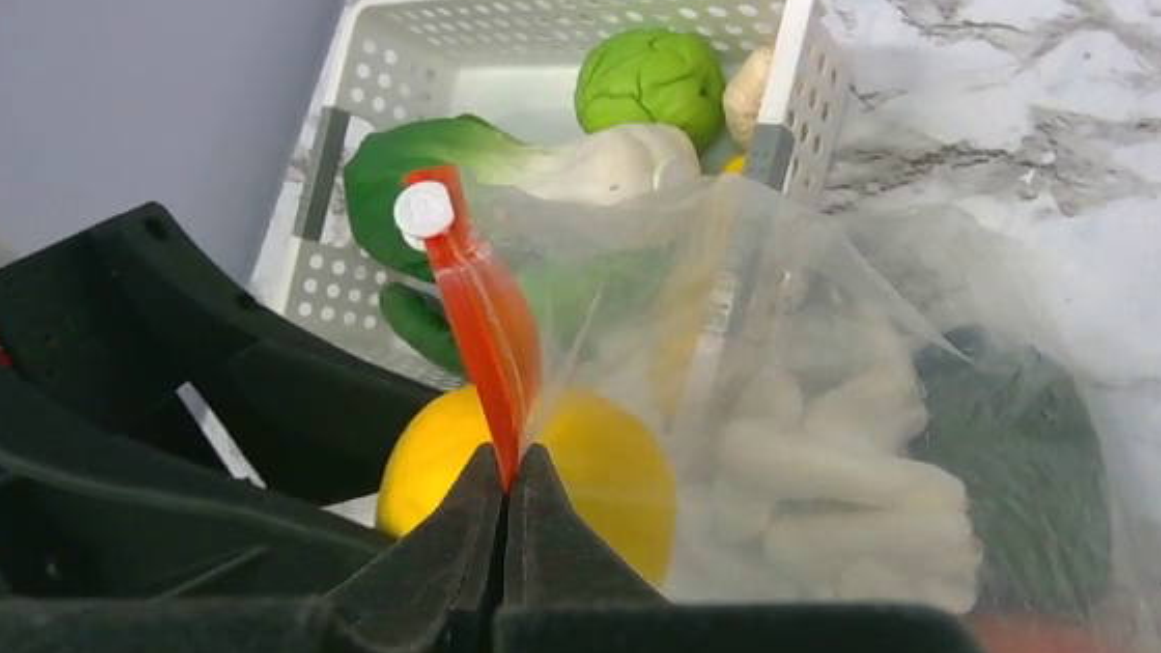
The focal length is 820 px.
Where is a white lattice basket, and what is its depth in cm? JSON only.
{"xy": [494, 52], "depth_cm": 49.5}
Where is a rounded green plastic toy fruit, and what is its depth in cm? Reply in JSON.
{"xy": [647, 77], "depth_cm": 36.0}
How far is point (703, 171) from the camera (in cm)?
37.7
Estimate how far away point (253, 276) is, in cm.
66.6
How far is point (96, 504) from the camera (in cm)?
17.3
